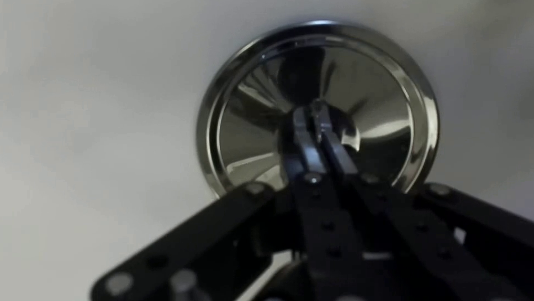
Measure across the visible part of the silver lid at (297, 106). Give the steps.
Real span ≈ 9.5 cm
Edges: (200, 109), (435, 104)
Apparent span = √((435 − 200)² + (109 − 104)²) = 235 px
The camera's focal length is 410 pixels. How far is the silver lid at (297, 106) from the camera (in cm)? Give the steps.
Depth = focal length × real span ÷ apparent span = 410 × 9.5 ÷ 235 = 16.6 cm
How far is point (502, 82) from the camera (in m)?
0.162
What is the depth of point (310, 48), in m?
0.158
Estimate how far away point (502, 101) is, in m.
0.164
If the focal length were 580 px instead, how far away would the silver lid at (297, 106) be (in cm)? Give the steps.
Depth = focal length × real span ÷ apparent span = 580 × 9.5 ÷ 235 = 23.4 cm
